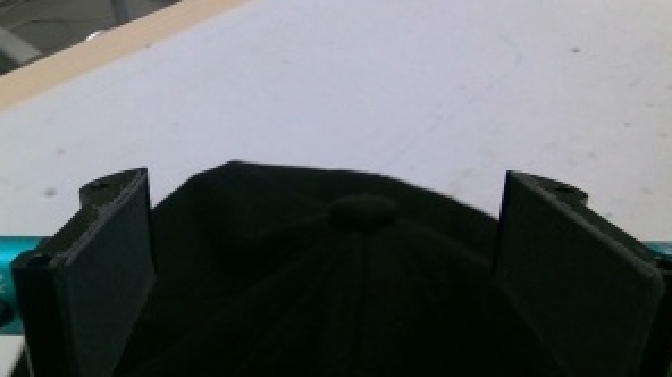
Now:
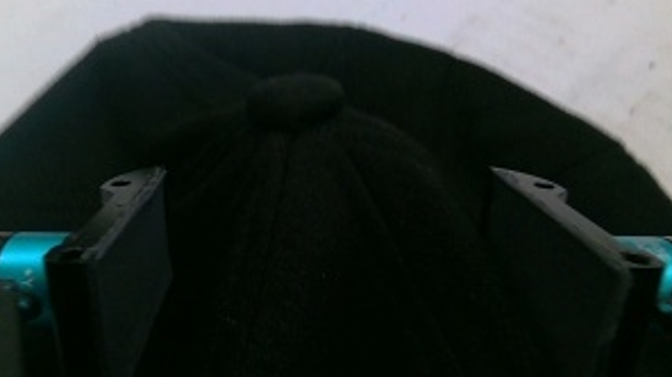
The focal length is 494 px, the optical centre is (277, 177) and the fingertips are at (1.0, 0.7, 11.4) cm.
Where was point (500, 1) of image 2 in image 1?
[487, 159]
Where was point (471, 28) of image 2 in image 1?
[466, 179]
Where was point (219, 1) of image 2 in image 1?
[264, 147]
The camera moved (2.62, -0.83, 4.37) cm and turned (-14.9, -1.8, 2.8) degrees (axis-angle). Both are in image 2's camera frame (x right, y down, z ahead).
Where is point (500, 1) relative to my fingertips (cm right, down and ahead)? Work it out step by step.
Match in image 1: (487, 159)
Lens distortion: small
Without the rotation = (487, 159) rotated by (14.9, 1.8, -2.8) degrees = (512, 13)
Parallax in x = 512 - 500 = 12 px
Pixels from centre = 512 - 277 = 235 px
Depth = (focal length × move right - pixels from centre × move ahead) / parallax = (494 × 2.62 - 235 × 4.37) / 12 = (1294.28 - 1026.95) / 12 = 267.33 / 12 = 22.3 cm
Right of the camera = (x - centre x) × depth / focal length = (500 - 277) × 22.3 / 494 = 10.1 cm
Down from the camera = (y - centre y) × depth / focal length = (1 - 177) × 22.3 / 494 = -7.9 cm
From the fingertips = (right, down, depth) - fingertips = (10.1, -7.9, 22.3) - (1.0, 0.7, 11.4) = (9.1, -8.6, 10.9) cm
Between the fingers? no
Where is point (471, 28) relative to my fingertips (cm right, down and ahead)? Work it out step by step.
Match in image 1: (466, 179)
Lens distortion: small
Without the rotation = (466, 179) rotated by (14.9, 1.8, -2.8) degrees = (488, 37)
Parallax in x = 488 - 471 = 17 px
Pixels from centre = 488 - 277 = 211 px
Depth = (focal length × move right - pixels from centre × move ahead) / parallax = (494 × 2.62 - 211 × 4.37) / 17 = (1294.28 - 922.07) / 17 = 372.21 / 17 = 21.9 cm
Right of the camera = (x - centre x) × depth / focal length = (471 - 277) × 21.9 / 494 = 8.6 cm
Down from the camera = (y - centre y) × depth / focal length = (28 - 177) × 21.9 / 494 = -6.6 cm
From the fingertips = (right, down, depth) - fingertips = (8.6, -6.6, 21.9) - (1.0, 0.7, 11.4) = (7.6, -7.3, 10.5) cm
Between the fingers? no
